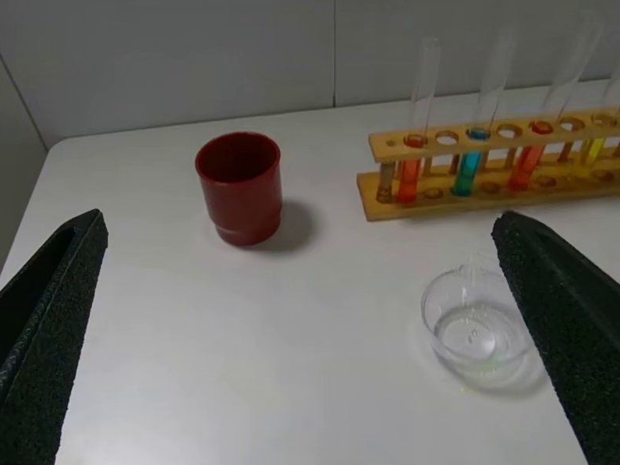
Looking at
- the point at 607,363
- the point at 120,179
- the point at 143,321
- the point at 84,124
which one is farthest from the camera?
the point at 84,124

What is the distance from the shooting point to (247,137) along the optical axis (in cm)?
49.8

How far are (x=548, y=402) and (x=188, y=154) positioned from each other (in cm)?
45.5

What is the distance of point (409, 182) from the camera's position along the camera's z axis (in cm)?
51.9

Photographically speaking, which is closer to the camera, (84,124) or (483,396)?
(483,396)

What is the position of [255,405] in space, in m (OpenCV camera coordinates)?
(-0.044, 0.138, 0.396)

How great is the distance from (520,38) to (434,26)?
0.379 ft

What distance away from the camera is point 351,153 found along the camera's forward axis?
603mm

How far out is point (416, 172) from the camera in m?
0.512

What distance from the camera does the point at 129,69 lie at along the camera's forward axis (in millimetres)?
614

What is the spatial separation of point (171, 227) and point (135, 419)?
210 millimetres

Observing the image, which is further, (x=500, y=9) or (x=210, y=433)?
(x=500, y=9)

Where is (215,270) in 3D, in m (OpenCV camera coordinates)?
(-0.094, 0.037, 0.488)

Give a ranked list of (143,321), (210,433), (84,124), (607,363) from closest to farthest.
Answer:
(607,363)
(210,433)
(143,321)
(84,124)

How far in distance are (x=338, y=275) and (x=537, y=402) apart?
0.191 m

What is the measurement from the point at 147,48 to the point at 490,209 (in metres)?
0.435

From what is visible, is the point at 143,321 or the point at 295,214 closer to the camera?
the point at 143,321

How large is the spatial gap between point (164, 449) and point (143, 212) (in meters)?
0.266

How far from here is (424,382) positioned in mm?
408

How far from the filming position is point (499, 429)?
0.383 metres

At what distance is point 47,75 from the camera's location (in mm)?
604

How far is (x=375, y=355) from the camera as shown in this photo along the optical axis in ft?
1.396

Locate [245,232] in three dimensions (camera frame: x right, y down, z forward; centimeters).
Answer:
(-6.5, 0.0, 49.4)
